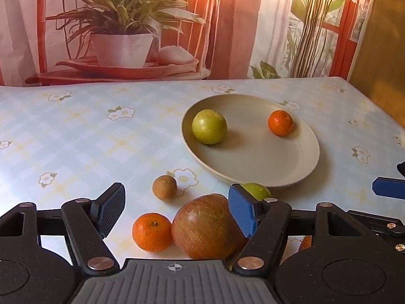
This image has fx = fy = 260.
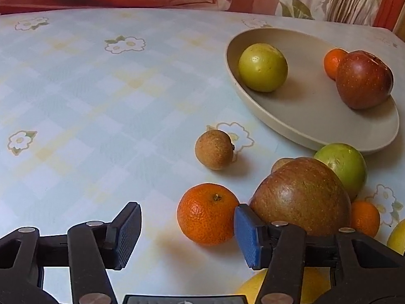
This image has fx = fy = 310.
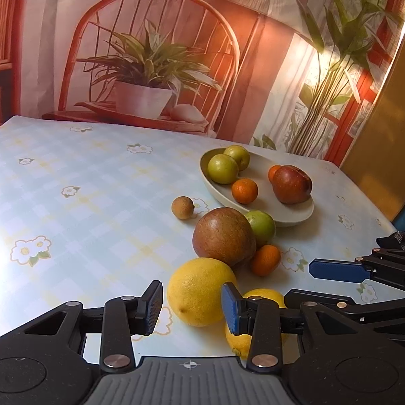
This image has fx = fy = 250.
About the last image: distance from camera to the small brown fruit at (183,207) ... 291 mm
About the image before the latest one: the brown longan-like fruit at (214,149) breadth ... 28 mm
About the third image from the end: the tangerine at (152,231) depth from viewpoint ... 209 mm
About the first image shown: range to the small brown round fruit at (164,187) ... 259 mm
